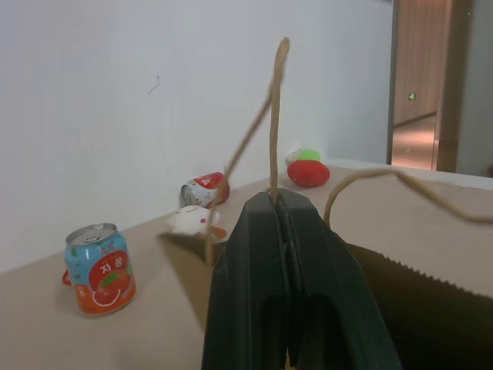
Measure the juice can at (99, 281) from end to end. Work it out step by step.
Physical size ≈ 10.1 cm
Edges: (87, 225), (107, 313)
Size in pixels = sqrt((107 - 87)^2 + (313 - 225)^2) = 90 px
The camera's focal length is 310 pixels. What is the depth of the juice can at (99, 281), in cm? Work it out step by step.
Distance = focal length * physical size / size in pixels = 310 * 10.1 / 90 = 34.8 cm
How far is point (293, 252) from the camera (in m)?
0.064
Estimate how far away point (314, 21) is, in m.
0.834
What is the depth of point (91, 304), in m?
0.330
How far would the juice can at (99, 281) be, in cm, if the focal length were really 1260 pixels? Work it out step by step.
Distance = focal length * physical size / size in pixels = 1260 * 10.1 / 90 = 141.4 cm
